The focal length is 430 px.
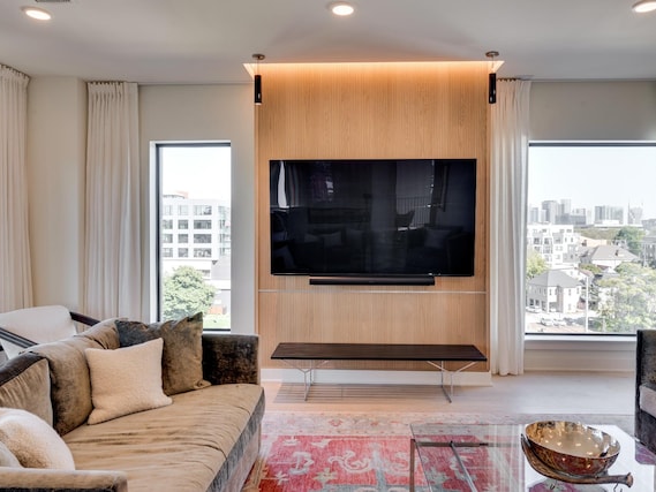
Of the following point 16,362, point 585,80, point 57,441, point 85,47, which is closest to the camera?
point 57,441

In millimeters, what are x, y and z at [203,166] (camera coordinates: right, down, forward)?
(-1234, -788, 4297)

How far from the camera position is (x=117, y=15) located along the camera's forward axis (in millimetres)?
2799

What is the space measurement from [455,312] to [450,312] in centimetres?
5

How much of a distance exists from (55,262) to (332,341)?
103 inches

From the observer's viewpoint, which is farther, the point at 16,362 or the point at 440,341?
the point at 440,341

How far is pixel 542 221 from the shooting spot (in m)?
4.29

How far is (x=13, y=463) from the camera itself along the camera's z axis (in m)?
1.30

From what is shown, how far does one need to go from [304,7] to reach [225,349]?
2165 mm

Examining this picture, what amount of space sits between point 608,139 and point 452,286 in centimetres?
208

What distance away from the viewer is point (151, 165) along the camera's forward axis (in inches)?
164

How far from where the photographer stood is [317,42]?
3.19m

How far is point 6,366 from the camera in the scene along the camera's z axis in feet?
5.88

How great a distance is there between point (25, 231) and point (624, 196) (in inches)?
221

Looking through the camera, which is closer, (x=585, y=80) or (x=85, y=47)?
(x=85, y=47)

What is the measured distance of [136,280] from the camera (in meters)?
4.06

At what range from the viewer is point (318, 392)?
3655 mm

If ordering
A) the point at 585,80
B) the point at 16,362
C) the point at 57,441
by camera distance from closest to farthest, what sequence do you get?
the point at 57,441, the point at 16,362, the point at 585,80

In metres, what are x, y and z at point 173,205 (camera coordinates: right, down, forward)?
(-1.53, -0.40, 4.31)

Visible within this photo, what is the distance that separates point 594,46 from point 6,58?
4592 mm

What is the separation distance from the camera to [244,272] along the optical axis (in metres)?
4.04

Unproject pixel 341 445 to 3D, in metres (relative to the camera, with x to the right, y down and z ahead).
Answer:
(0.09, 1.26, 2.73)
